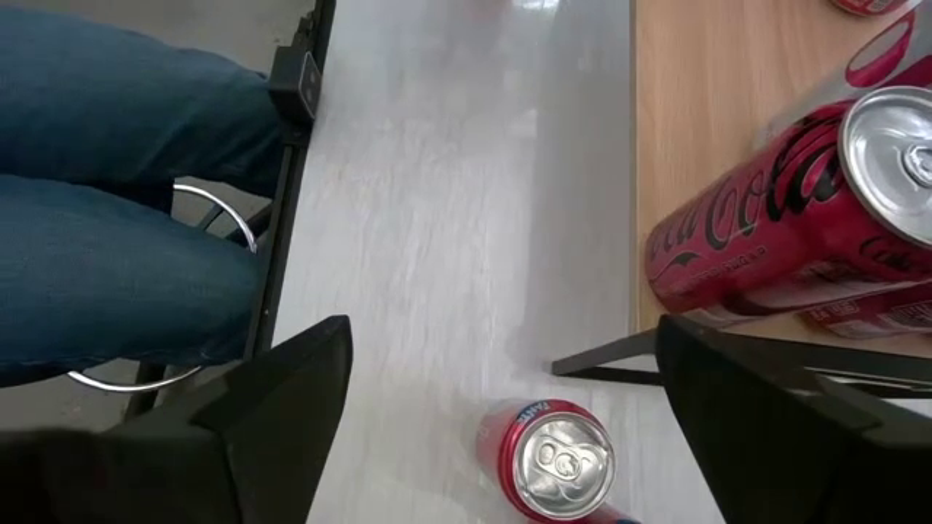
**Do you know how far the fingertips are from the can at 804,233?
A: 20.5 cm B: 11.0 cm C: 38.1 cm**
B

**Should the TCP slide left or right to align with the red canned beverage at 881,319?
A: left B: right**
B

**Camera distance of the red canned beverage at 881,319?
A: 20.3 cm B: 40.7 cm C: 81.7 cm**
A

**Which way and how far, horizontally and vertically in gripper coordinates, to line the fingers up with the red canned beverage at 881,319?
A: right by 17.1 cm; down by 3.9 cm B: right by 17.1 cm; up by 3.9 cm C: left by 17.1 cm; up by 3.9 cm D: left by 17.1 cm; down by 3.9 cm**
A

